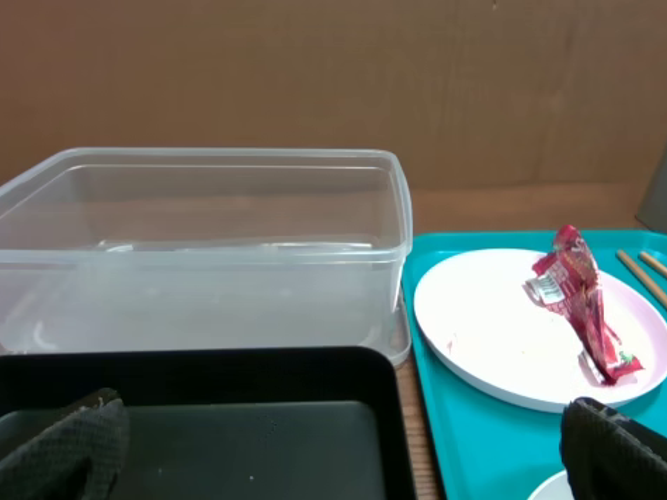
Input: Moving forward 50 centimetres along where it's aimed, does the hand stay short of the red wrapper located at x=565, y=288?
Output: no
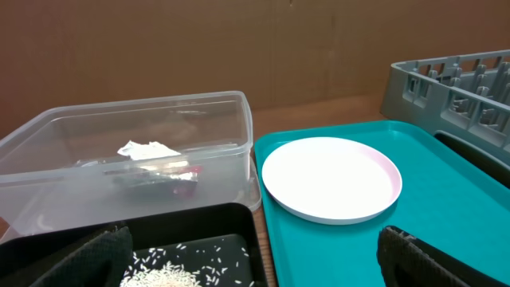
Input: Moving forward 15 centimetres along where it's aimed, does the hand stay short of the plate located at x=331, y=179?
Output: yes
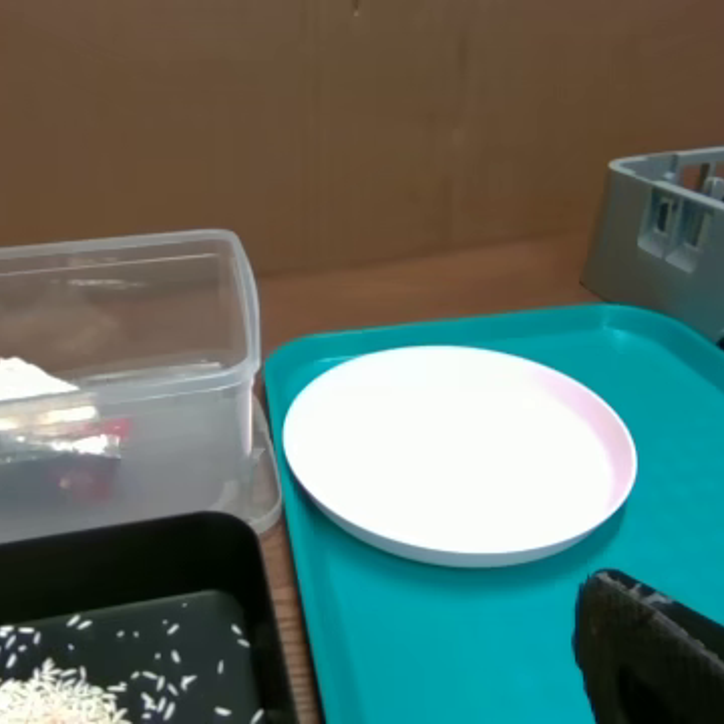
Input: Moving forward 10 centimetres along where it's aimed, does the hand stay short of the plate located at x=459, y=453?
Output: yes
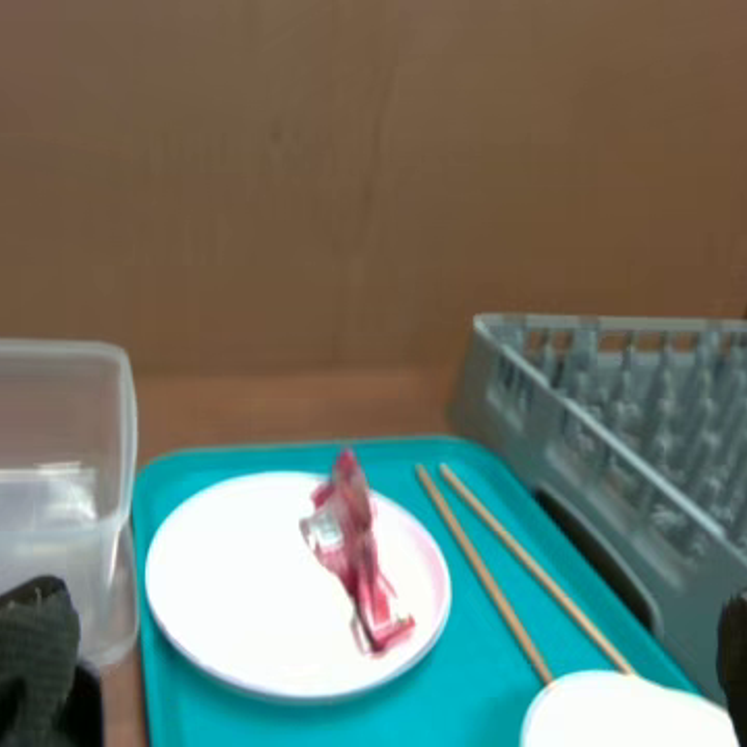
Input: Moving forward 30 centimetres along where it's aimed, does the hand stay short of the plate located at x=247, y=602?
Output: no
